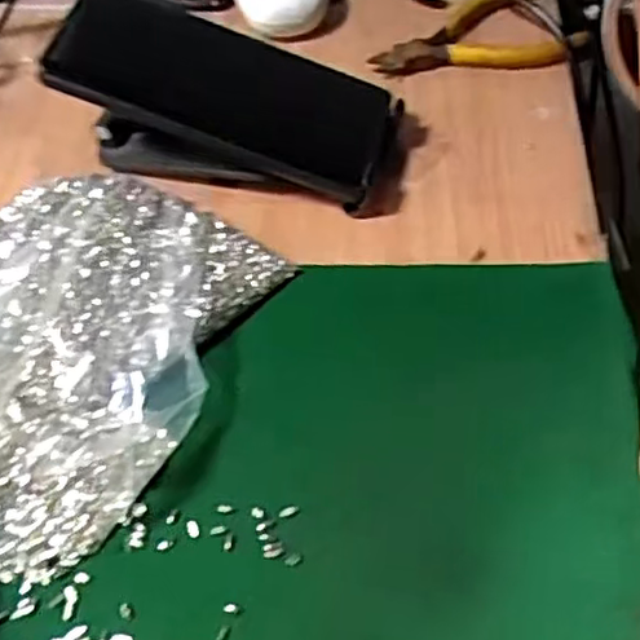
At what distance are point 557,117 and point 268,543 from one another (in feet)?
0.923

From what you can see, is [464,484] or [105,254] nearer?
[464,484]

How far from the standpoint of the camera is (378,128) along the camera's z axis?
1.443ft

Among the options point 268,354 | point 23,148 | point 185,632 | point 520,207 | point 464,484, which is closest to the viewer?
point 185,632

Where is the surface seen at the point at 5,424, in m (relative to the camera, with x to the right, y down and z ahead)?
(-0.131, 0.044, 0.346)

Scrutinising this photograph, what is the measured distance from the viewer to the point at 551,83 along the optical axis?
1.561 ft

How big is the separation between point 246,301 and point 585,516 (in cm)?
16.9

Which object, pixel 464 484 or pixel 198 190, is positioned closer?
pixel 464 484

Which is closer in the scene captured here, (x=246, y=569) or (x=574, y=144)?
(x=246, y=569)

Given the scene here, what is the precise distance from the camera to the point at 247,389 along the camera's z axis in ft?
1.161

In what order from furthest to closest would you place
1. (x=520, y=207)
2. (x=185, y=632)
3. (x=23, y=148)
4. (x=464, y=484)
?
(x=23, y=148) > (x=520, y=207) > (x=464, y=484) > (x=185, y=632)

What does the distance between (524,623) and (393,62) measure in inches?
12.58

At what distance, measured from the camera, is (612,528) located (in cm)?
30.8

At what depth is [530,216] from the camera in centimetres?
40.9

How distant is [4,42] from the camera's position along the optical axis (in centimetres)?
54.8

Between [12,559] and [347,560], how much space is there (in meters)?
0.127

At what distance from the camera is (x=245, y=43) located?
1.420ft

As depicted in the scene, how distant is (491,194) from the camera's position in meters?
0.418

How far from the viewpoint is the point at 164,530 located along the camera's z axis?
0.319 metres

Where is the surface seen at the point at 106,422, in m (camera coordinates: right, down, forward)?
(-0.086, 0.041, 0.337)

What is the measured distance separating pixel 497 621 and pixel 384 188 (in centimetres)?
22.0

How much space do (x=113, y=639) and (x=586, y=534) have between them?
0.174 m

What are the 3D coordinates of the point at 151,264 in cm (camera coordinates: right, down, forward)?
(-7.5, -2.5, 37.0)
